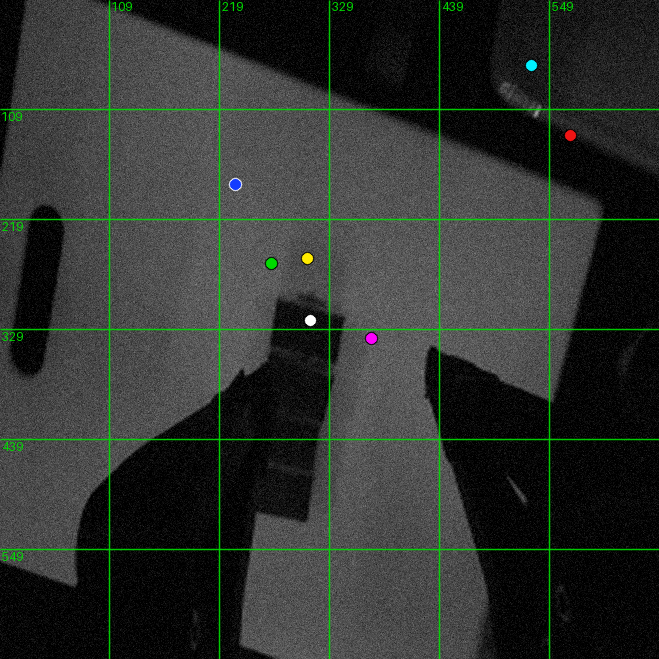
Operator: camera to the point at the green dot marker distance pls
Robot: 28.8 cm.
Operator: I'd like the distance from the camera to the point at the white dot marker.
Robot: Estimated at 27.3 cm.
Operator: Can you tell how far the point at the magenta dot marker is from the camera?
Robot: I'd estimate 29.1 cm.
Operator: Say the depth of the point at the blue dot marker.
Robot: I'd estimate 28.4 cm.
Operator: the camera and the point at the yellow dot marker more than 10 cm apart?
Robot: yep
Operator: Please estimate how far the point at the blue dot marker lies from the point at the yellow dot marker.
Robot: I get 6.4 cm.
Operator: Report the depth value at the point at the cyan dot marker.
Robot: Depth: 27.6 cm.
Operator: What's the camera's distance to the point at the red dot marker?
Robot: It's roughly 27.9 cm from the lens.
